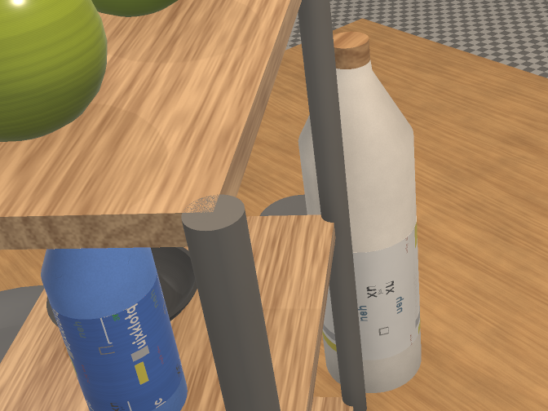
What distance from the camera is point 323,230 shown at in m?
0.569

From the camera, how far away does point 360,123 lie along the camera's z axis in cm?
57.6

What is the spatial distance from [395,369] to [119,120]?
44.4 cm

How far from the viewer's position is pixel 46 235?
10.79 inches

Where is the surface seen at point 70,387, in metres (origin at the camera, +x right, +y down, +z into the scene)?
(-0.117, 0.105, 0.472)

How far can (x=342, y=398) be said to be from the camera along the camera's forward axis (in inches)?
26.88

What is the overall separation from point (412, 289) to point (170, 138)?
0.403m

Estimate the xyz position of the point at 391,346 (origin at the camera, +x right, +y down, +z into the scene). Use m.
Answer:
(0.098, 0.118, 0.678)

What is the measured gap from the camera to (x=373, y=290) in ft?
2.108

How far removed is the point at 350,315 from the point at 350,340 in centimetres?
2.5

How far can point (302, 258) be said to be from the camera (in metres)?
0.545

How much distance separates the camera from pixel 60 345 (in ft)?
1.653

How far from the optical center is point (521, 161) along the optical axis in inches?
38.80

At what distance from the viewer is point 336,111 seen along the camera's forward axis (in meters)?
0.530

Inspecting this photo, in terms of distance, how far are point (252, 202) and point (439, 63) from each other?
1.454 feet

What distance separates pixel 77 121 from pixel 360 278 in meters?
0.355

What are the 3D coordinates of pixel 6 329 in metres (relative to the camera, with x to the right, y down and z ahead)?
(-0.272, 0.127, 0.838)

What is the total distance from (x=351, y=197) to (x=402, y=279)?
0.096 metres
